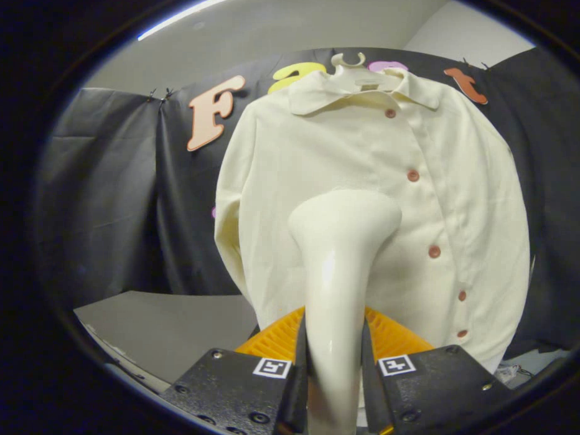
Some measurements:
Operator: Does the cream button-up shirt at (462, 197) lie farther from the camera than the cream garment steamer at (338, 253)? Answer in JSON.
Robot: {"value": true}
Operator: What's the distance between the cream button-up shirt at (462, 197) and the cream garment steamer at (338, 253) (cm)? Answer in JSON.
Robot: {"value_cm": 19.1}
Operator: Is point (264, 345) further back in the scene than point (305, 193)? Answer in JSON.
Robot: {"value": false}
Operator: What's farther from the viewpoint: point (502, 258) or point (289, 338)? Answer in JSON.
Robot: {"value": "point (502, 258)"}
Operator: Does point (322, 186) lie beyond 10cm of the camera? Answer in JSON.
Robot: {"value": true}
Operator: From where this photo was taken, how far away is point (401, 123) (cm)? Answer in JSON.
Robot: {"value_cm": 19.8}
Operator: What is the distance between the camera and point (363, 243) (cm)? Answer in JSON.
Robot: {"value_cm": 12.3}
